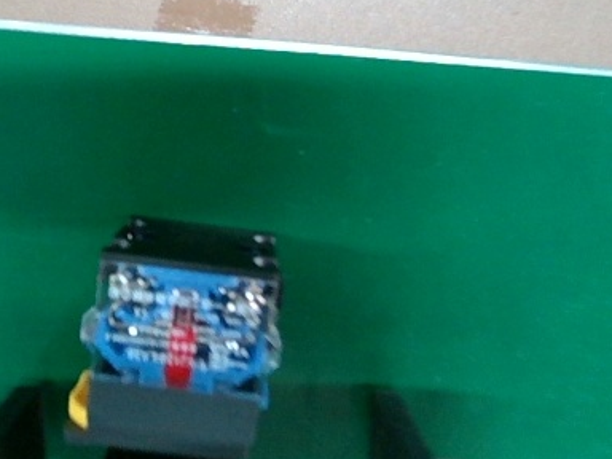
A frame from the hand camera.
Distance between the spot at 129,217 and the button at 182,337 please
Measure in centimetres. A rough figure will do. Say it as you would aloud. three centimetres
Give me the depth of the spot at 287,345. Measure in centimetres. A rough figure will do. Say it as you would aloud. fourteen centimetres
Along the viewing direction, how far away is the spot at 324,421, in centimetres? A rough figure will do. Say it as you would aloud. fifteen centimetres
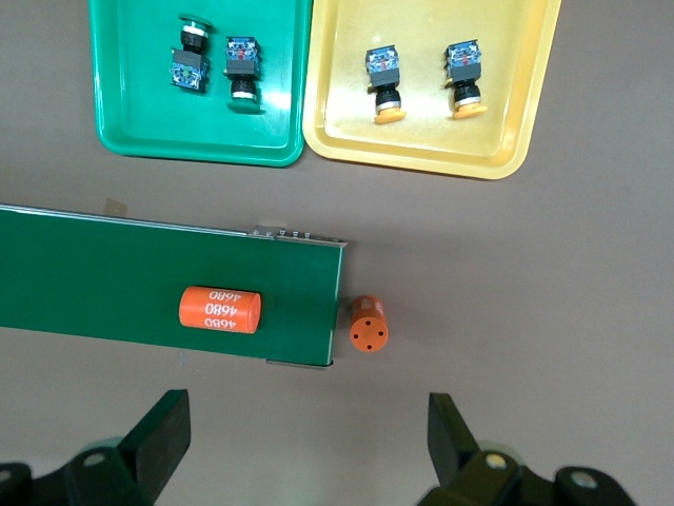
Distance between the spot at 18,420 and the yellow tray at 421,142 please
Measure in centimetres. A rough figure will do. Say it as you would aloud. seventy-two centimetres
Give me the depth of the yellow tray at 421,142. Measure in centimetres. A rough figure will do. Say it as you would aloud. fifty centimetres
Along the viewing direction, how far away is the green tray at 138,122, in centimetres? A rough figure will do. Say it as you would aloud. fifty-one centimetres
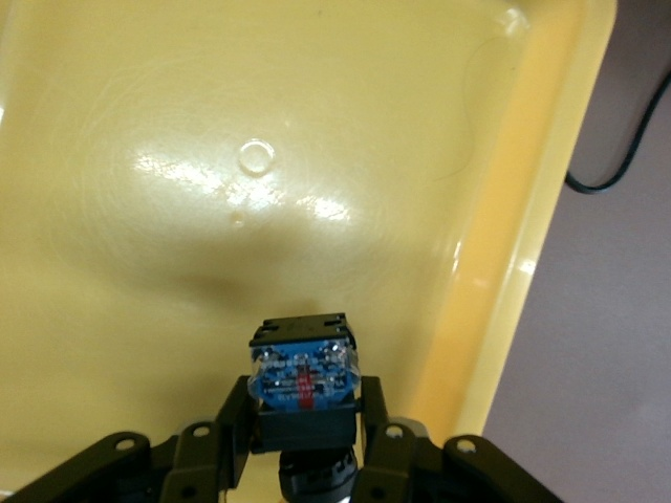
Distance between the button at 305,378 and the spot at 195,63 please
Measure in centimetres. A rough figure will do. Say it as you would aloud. fourteen centimetres
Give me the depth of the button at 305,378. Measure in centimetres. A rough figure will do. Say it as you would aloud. fourteen centimetres
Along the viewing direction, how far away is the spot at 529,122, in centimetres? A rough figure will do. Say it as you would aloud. nineteen centimetres
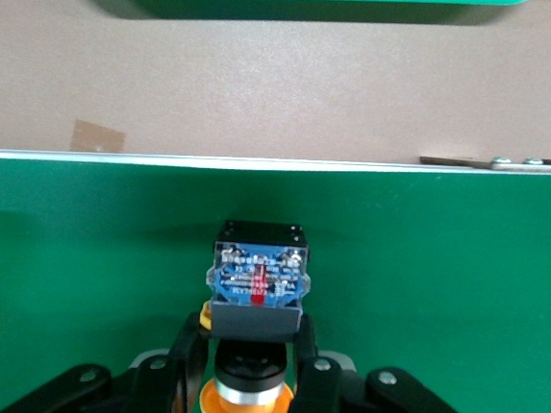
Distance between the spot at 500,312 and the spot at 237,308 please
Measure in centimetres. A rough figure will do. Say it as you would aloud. twelve centimetres
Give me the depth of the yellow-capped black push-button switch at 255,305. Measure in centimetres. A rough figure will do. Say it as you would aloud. thirteen centimetres
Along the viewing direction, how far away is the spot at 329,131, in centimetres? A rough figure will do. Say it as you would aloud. twenty-two centimetres
